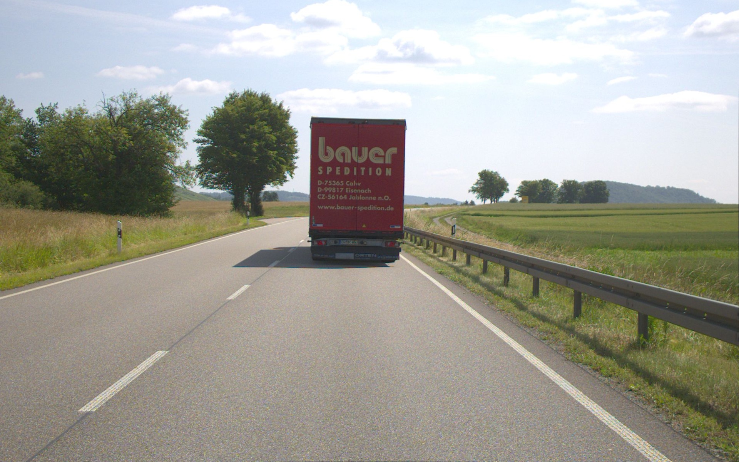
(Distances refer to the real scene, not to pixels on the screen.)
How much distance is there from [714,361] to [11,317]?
9.41 meters

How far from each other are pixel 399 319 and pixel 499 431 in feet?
29.3

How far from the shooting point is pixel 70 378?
11500mm

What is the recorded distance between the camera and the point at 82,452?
8269mm

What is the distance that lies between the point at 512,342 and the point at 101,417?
6.76 metres

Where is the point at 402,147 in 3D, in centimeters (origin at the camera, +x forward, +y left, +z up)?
(3456, -94, 206)

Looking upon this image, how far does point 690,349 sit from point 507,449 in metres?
6.94

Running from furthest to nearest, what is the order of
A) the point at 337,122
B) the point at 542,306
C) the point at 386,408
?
the point at 337,122 → the point at 542,306 → the point at 386,408

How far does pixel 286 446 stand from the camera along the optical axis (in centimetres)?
837

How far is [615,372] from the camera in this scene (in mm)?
12295

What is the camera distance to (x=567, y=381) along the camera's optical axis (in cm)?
1179

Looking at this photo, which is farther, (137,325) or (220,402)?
(137,325)

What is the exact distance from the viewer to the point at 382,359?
13.4m

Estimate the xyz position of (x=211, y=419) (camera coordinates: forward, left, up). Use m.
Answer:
(9.50, 1.12, -1.38)

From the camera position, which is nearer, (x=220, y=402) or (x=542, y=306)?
(x=220, y=402)

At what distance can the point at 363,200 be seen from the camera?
34.6 metres

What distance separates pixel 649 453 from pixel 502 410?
1.95m

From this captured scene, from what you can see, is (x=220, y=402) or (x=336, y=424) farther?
(x=220, y=402)

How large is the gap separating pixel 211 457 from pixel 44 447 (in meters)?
1.13

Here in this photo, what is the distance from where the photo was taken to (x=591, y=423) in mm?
9404

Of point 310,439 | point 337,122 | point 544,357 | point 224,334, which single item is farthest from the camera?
point 337,122

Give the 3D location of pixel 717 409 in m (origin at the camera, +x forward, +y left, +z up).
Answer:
(10.00, -2.66, -1.38)

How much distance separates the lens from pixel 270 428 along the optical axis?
9.17m
